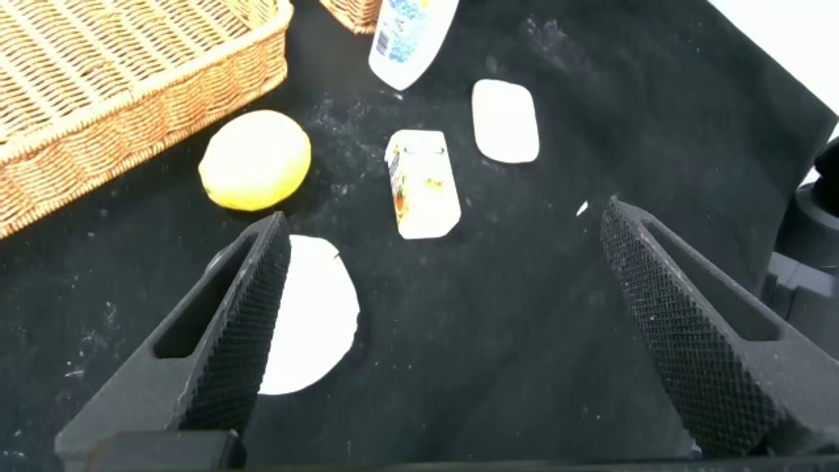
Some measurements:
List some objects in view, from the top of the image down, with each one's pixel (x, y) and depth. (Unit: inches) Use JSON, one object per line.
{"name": "white plastic bottle", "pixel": [409, 34], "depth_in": 13.9}
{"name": "wicker basket", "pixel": [91, 91], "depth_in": 12.4}
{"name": "white soap bar", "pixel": [504, 112], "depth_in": 16.3}
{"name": "yellow lemon", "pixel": [258, 159], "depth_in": 11.3}
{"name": "white soap bar", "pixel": [422, 184], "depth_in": 12.9}

